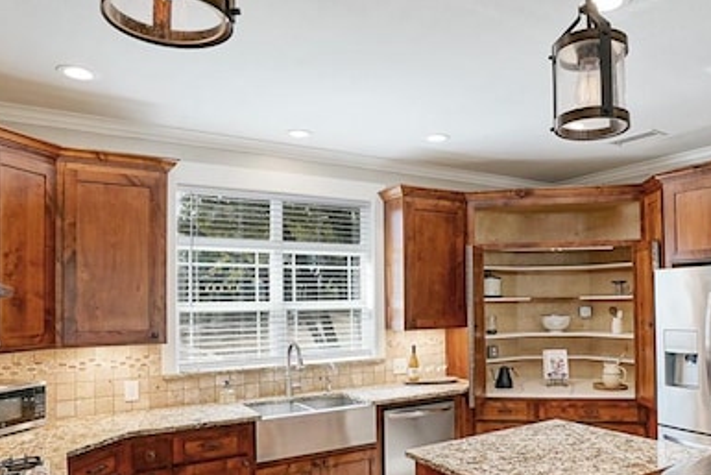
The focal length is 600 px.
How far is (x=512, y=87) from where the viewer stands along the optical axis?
3139 millimetres

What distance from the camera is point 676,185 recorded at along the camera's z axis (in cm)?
385

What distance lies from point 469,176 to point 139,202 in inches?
104

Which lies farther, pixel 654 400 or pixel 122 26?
pixel 654 400

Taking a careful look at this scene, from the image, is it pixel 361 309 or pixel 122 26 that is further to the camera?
pixel 361 309

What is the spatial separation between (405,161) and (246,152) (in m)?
1.21

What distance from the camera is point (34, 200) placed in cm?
341

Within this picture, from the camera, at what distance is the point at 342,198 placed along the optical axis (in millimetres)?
4648

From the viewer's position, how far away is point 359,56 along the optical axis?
2.84 metres

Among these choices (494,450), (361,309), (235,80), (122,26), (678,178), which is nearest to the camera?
(122,26)

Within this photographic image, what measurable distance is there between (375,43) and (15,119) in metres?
2.23

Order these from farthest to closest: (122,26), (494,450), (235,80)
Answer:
(235,80) > (494,450) > (122,26)

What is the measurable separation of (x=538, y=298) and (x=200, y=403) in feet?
8.62

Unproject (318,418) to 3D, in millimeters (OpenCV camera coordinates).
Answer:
(-217, 1114, 3686)

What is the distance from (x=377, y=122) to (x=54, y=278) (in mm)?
1999

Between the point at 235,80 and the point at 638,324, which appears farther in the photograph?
the point at 638,324

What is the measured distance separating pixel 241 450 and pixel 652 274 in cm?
298

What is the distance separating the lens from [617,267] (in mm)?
4324

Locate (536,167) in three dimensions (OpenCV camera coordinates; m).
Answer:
(1.51, -0.58, 4.92)

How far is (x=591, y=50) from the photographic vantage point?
1.33 m

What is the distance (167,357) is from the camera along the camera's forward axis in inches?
157

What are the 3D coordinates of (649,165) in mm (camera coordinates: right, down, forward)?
(2342, -577, 4606)

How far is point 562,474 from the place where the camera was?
199 centimetres
